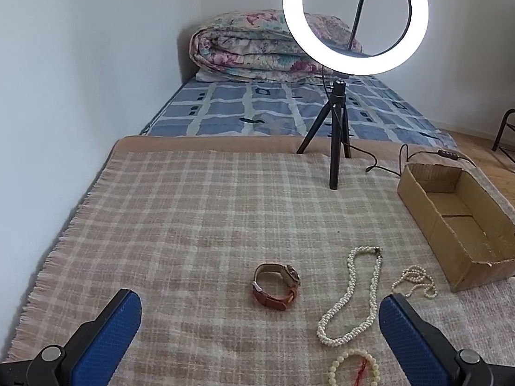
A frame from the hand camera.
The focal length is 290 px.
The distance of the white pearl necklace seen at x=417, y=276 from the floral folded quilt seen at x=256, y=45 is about 1069 mm.
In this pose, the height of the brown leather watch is 18 mm.
